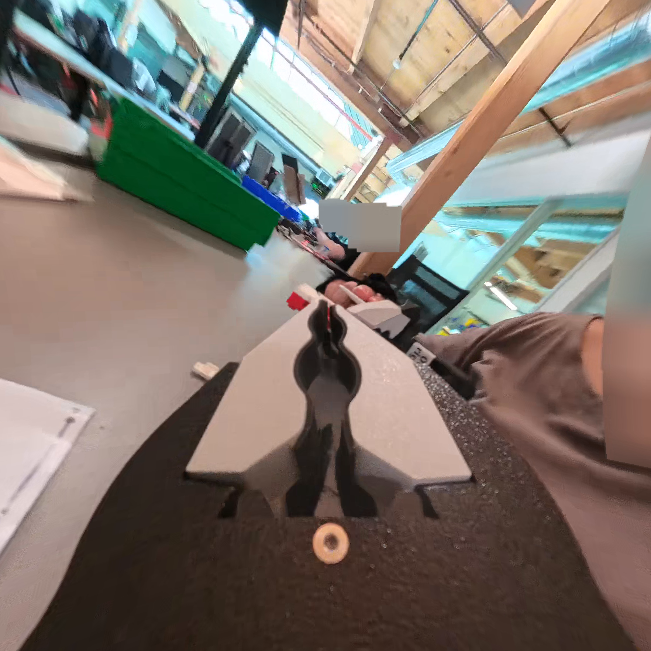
measured depth of the green bin @ <188, 174> (millimetres) ... 474
depth of the paper @ <15, 454> (millimetres) ... 115
3D distance between the surface at <510, 42> and the green bin @ <188, 174> (millimetres) ... 3979
depth at the surface at <241, 289> (millimetres) ... 432
the surface at <292, 440> depth estimate (millimetres) ... 70
the surface at <599, 174> depth (from camera) (millimetres) ... 2504
